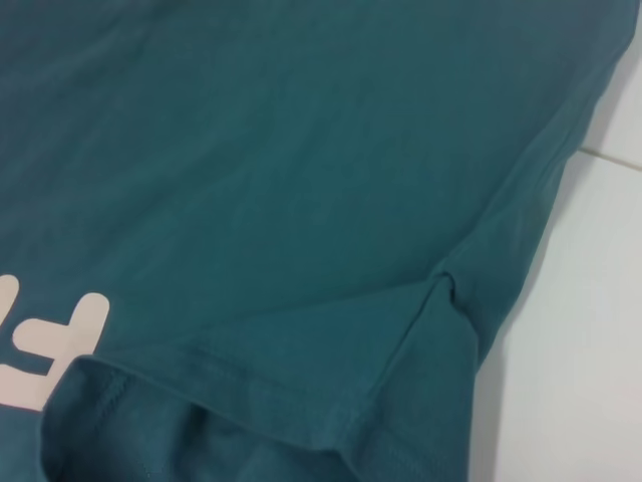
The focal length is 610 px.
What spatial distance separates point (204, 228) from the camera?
257 mm

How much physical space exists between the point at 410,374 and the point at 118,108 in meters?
0.177

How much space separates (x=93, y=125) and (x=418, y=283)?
0.530 ft

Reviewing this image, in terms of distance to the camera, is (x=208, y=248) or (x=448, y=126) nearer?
(x=208, y=248)

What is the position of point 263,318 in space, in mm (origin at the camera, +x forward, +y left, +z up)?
(238, 25, -30)

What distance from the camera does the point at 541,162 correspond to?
28.2 centimetres

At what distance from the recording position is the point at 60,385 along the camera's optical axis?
21.6 centimetres

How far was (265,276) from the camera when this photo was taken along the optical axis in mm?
249

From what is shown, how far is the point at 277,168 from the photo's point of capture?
0.899 ft

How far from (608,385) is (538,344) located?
0.099 feet

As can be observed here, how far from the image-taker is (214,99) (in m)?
0.289

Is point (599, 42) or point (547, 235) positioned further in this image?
point (599, 42)

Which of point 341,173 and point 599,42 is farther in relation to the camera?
point 599,42

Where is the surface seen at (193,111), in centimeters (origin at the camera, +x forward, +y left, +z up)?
(28.5, 6.3, 6.1)

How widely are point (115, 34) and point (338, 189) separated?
13.8 centimetres

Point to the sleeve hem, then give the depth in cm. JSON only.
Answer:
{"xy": [300, 396], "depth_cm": 22.3}

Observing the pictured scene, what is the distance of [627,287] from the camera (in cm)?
26.3

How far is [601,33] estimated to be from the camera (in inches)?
13.01
